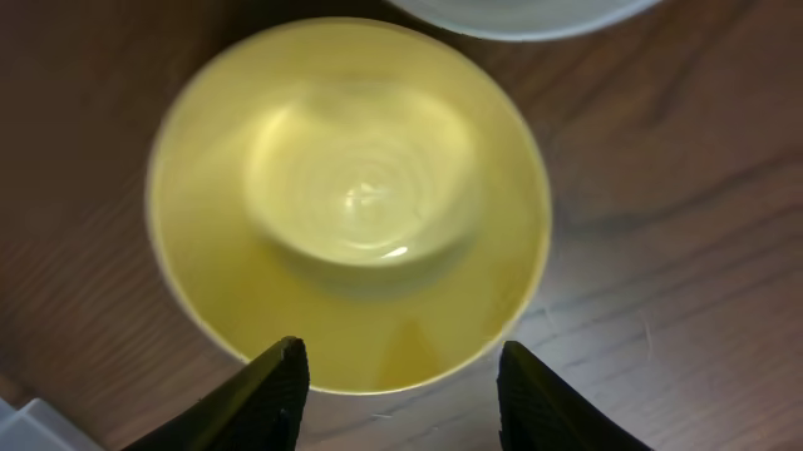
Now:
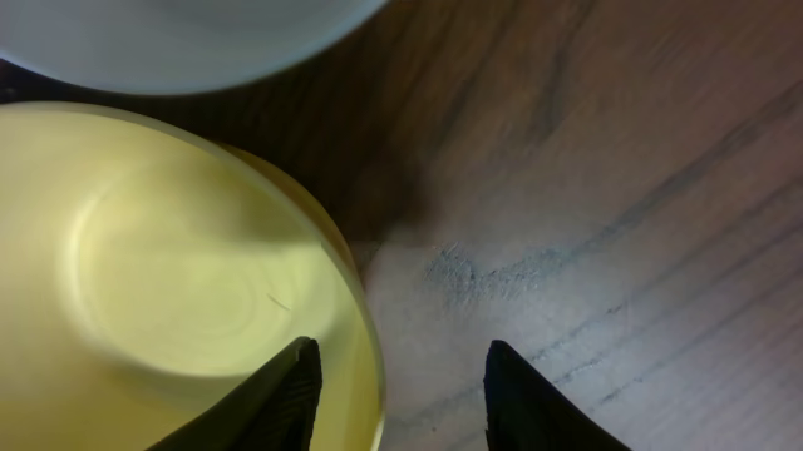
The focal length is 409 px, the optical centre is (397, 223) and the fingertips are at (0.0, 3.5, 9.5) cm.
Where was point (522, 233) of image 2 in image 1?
[608, 194]
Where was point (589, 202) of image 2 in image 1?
[666, 181]
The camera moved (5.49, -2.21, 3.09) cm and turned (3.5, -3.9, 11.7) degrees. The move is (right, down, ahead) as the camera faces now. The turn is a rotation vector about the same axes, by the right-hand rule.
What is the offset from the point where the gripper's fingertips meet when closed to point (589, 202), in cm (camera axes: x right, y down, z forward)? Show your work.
Match in image 1: (666, 181)
Lens distortion: small
Without the rotation = (666, 181) rotated by (-3.5, 3.9, -11.7) degrees = (693, 146)
Shift in x = 693 - 589 = 104 px
Pixels from centre = 693 - 397 = 296 px
Depth = (focal length * move right - pixels from centre * move ahead) / shift = (409 * 5.49 - 296 * 3.09) / 104 = (2245.41 - 914.64) / 104 = 1330.77 / 104 = 12.8 cm
Right of the camera = (x - centre x) * depth / focal length = (589 - 397) * 12.8 / 409 = 6.0 cm
Down from the camera = (y - centre y) * depth / focal length = (202 - 223) * 12.8 / 409 = -0.7 cm
Offset = (right, down, depth) - fingertips = (6.0, -0.7, 12.8) - (0.0, 3.5, 9.5) = (6.0, -4.2, 3.3) cm
Between the fingers? no
